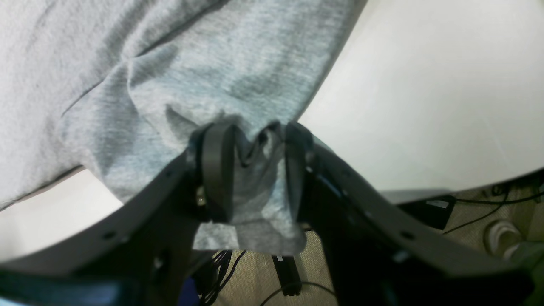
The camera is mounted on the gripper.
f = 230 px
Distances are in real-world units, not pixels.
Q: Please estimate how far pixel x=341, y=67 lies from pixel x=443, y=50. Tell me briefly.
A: Close to 4.0cm.
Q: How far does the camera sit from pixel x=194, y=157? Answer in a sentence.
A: Its depth is about 8.3cm.
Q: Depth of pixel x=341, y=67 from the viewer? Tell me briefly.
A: Maybe 10.4cm.
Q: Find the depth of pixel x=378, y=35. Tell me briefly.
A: About 9.9cm.
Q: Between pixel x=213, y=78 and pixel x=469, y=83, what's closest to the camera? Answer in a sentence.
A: Pixel x=469, y=83 is nearer the lens.
